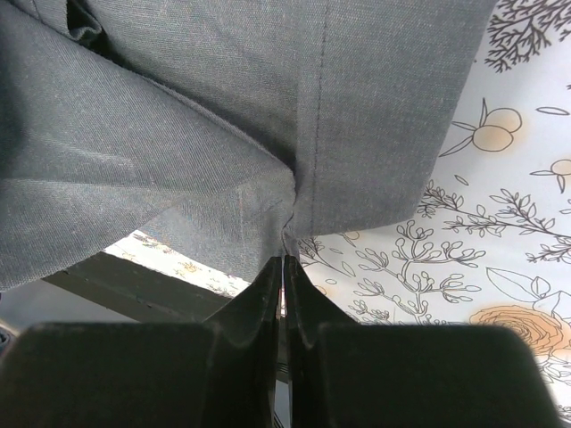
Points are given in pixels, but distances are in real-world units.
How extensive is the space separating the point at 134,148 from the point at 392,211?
0.09 metres

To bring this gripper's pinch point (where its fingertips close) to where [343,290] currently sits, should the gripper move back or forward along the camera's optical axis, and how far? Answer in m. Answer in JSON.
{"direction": "forward", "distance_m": 0.042}

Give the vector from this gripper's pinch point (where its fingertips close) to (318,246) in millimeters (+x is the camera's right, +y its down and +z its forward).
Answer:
(18, -5, 25)

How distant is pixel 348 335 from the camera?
33 mm

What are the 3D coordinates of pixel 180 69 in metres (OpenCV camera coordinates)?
(-0.037, -0.051, 0.121)

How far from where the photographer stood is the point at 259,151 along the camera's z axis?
0.402 feet

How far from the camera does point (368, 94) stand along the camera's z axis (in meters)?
0.10

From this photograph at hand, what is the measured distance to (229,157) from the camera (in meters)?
0.12

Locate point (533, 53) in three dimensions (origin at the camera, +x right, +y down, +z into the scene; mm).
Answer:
(63, -42, 89)

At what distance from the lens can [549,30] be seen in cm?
8.5

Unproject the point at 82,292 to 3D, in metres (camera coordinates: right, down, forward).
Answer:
(-0.224, 0.081, 0.382)

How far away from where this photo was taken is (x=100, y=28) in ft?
0.38

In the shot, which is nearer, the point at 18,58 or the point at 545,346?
the point at 18,58

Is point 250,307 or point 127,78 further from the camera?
point 127,78

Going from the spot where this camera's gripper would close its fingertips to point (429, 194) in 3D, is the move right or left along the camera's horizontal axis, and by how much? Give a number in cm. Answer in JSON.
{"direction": "right", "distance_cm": 5.5}

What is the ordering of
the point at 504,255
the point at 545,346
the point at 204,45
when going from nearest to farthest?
the point at 204,45
the point at 504,255
the point at 545,346

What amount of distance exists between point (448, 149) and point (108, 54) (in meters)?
0.12

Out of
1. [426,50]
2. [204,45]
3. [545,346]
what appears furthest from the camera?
[545,346]

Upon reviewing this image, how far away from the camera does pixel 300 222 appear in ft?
0.46

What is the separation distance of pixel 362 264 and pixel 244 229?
62mm

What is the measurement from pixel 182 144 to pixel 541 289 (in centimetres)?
14.9

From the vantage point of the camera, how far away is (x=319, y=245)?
17.4cm

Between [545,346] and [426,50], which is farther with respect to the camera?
[545,346]

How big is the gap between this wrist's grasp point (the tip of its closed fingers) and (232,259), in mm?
24

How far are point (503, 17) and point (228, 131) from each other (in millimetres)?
85

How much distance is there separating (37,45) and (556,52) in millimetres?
149

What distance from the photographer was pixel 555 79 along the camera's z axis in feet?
0.30
